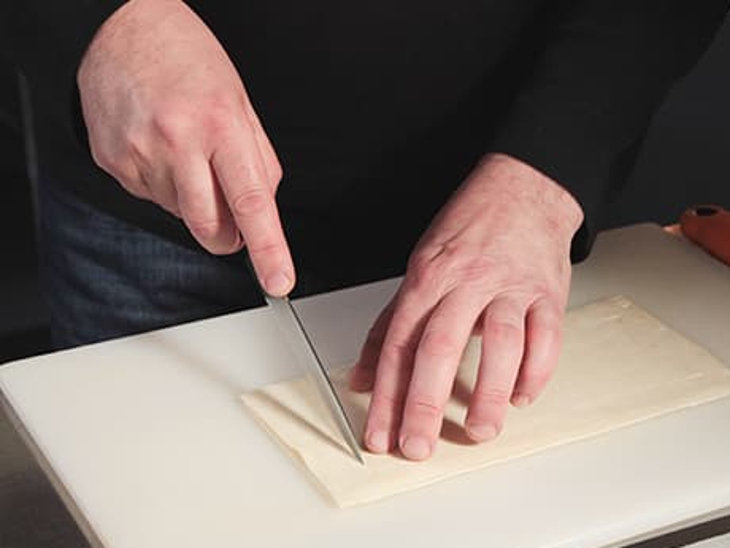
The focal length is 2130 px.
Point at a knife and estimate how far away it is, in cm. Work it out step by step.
Location: (313, 367)
Edge pixels: (264, 293), (364, 464)
Apparent size = sqrt((364 - 264)^2 + (464 - 293)^2) = 198 px
Real size: about 11.0 cm
Depth = focal length * real size / apparent size = 2130 * 11.0 / 198 = 118.3 cm
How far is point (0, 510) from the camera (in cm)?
111.3
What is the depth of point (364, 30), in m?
1.35
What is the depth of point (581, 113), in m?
1.30
